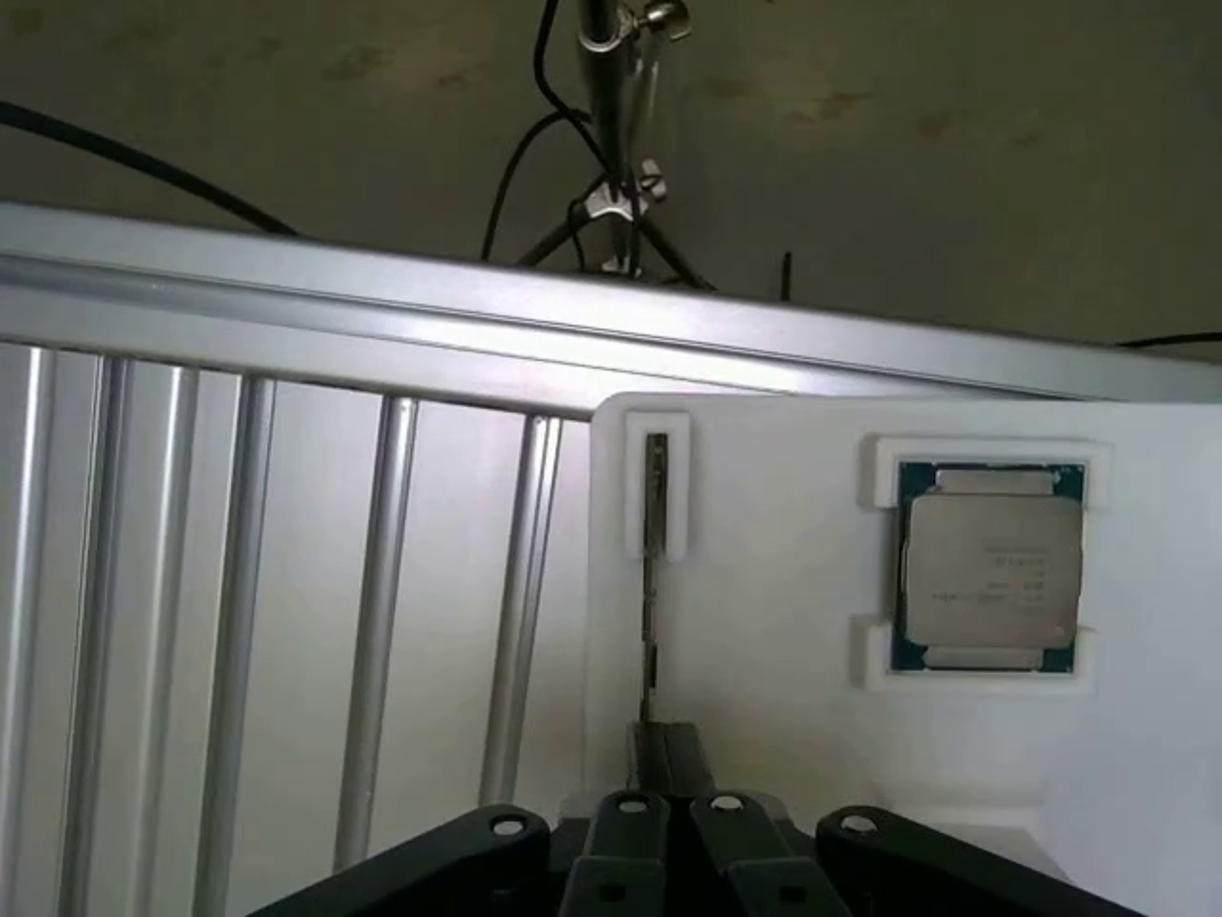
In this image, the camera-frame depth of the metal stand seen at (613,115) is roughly 46 cm.
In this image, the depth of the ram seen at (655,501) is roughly 18 cm.
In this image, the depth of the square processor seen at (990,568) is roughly 18 cm.
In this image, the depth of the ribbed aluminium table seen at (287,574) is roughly 21 cm.
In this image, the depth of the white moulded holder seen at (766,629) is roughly 20 cm.
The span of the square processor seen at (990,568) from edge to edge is 4 cm.
